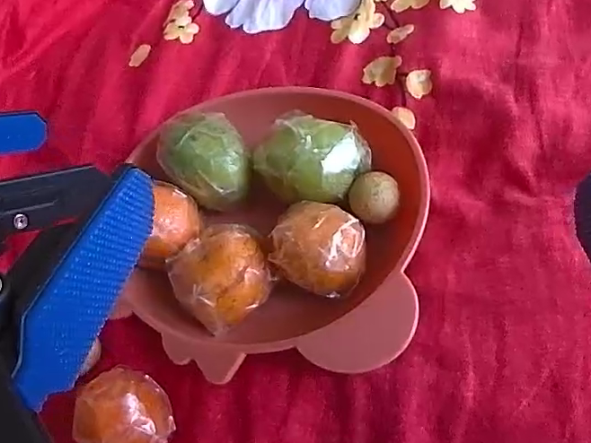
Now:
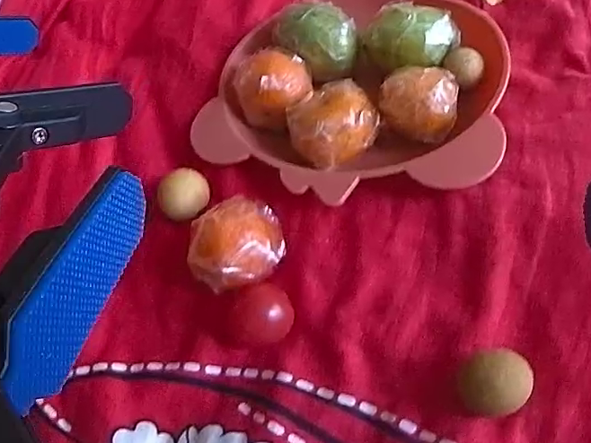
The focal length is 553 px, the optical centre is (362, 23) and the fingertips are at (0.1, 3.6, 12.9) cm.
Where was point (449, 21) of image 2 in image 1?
[355, 139]
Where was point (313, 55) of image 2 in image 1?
[196, 187]
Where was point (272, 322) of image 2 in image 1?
out of view
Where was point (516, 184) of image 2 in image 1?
[431, 362]
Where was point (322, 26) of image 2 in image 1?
[203, 153]
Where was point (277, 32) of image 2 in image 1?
[158, 157]
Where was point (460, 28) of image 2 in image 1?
[370, 145]
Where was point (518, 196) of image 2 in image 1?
[433, 380]
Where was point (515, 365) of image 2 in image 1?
out of view
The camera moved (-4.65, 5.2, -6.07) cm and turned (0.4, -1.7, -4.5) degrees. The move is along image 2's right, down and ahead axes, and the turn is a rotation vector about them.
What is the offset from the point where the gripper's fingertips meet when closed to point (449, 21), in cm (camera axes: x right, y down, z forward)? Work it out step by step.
Same point in image 1: (355, 139)
Lens distortion: small
Without the rotation = (355, 139) rotated by (-0.4, 1.7, 4.5) degrees = (362, 143)
Shift in y = 143 − 21 = 122 px
Pixels from centre = 143 − 23 = 120 px
Depth = (focal length × move down − pixels from centre × move ahead) ÷ shift = (553 × 5.2 − 120 × (-6.07)) ÷ 122 = (2875.6 − (-728.4)) ÷ 122 = 3604 ÷ 122 = 29.5 cm
Right of the camera = (x − centre x) × depth ÷ focal length = (449 − 362) × 29.5 ÷ 553 = 4.6 cm
Down from the camera = (y − centre y) × depth ÷ focal length = (21 − 23) × 29.5 ÷ 553 = -0.1 cm
From the fingertips = (right, down, depth) − fingertips = (4.6, -0.1, 29.5) − (0.1, 3.6, 12.9) = (4.5, -3.7, 16.6) cm
Between the fingers? no
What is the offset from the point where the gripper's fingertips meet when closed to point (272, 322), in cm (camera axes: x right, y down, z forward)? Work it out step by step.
Same point in image 1: out of view, so can't triangulate
Estimated depth ≈ 19.3 cm
Right of the camera ≈ -3.6 cm
Down from the camera ≈ 11.8 cm
From the fingertips = (right, down, depth) − fingertips = (-3.6, 11.8, 19.3) − (0.1, 3.6, 12.9) = (-3.7, 8.2, 6.4) cm
Between the fingers? no
